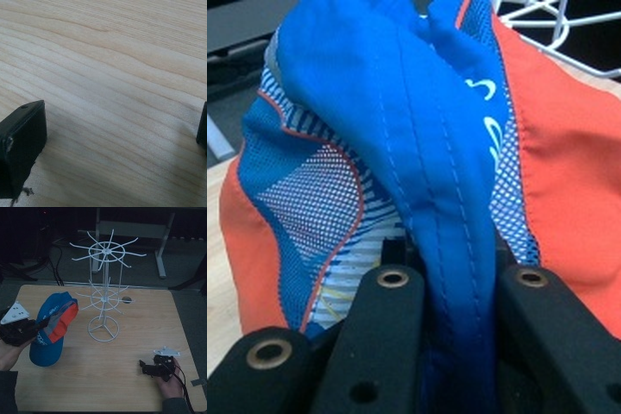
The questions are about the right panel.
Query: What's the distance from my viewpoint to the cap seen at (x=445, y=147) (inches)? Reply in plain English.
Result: The distance from the camera to the cap seen at (x=445, y=147) is 3.3 in.
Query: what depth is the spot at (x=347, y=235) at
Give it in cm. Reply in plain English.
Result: The spot at (x=347, y=235) lies at roughly 10.9 cm from the camera.
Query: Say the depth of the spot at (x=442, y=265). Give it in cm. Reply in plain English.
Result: The z-distance from the camera to the spot at (x=442, y=265) is 8.1 cm.
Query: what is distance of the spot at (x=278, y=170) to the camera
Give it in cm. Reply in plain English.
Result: The camera is separated from the spot at (x=278, y=170) by 13.1 cm.
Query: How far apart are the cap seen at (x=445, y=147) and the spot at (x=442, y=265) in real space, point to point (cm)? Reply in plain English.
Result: The estimated distance from the spot at (x=442, y=265) to the cap seen at (x=445, y=147) is 2.6 cm.
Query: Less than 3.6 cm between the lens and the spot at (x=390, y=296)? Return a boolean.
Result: false
